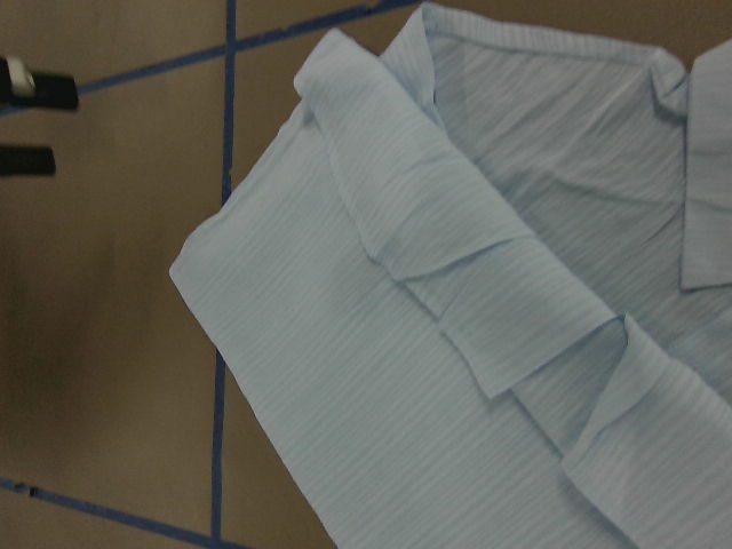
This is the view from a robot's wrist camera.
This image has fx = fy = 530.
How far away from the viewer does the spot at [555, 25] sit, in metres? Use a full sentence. The distance from the camera to the spot at [555, 25] is 0.318 m.
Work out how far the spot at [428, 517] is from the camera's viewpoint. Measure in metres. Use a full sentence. The spot at [428, 517] is at a depth of 0.330 m.
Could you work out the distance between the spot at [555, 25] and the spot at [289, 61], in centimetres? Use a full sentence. A string stretched from the spot at [555, 25] to the spot at [289, 61] would measure 19.4 cm.
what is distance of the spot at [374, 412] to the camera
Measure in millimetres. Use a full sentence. The spot at [374, 412] lies at roughly 351 mm from the camera.
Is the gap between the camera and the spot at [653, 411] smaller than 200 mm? no
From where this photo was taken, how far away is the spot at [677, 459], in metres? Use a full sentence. The spot at [677, 459] sits 0.262 m from the camera.
